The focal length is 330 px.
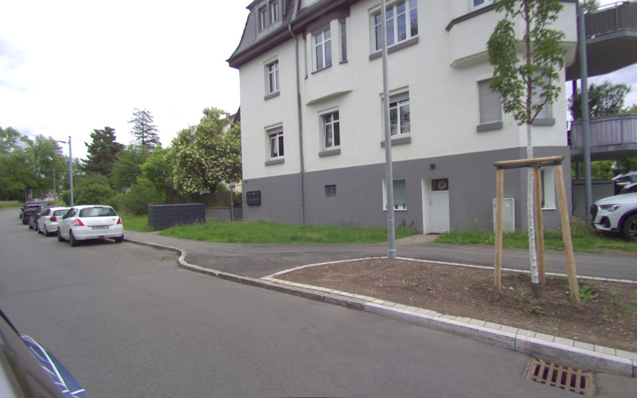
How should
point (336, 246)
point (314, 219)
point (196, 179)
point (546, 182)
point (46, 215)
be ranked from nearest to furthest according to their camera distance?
point (336, 246) → point (546, 182) → point (314, 219) → point (46, 215) → point (196, 179)

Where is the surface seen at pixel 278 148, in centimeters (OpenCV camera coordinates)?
(-178, -249, 1699)

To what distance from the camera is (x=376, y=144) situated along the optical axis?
12606 millimetres

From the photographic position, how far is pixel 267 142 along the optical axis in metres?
17.6

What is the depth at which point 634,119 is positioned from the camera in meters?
9.73

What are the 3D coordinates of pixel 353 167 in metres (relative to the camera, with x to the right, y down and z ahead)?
(1.60, -1.19, 13.32)

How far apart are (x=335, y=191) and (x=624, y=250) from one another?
922 cm

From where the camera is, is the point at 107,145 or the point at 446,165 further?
the point at 107,145

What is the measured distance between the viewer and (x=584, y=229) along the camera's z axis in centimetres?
843

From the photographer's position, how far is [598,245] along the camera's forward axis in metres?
7.10

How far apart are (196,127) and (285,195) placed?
8678 mm

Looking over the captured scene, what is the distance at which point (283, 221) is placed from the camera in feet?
53.7

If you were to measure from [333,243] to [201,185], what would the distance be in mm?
13899

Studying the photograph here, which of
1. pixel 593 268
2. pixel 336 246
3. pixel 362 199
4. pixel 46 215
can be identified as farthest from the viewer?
pixel 46 215

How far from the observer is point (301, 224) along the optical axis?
1531 cm

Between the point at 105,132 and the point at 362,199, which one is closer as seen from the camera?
the point at 362,199

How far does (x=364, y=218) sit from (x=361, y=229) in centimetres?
124

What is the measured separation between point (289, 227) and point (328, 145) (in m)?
3.93

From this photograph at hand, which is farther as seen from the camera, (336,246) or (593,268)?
(336,246)

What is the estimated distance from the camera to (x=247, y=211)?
1853cm

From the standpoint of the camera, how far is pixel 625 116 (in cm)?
972

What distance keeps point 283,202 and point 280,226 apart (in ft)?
6.35

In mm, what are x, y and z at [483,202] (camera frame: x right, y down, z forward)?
(5144, 142, 9994)
